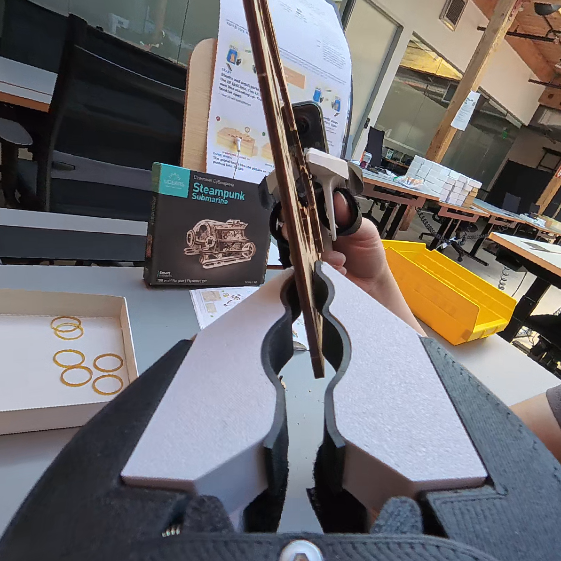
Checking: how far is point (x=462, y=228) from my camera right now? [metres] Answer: approximately 4.584m
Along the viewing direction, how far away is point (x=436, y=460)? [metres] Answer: approximately 0.063m
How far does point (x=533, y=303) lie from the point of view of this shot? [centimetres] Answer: approximately 177.5cm
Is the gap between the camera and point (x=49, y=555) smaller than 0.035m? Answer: no
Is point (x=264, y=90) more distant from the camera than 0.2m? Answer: no
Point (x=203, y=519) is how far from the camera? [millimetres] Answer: approximately 57mm
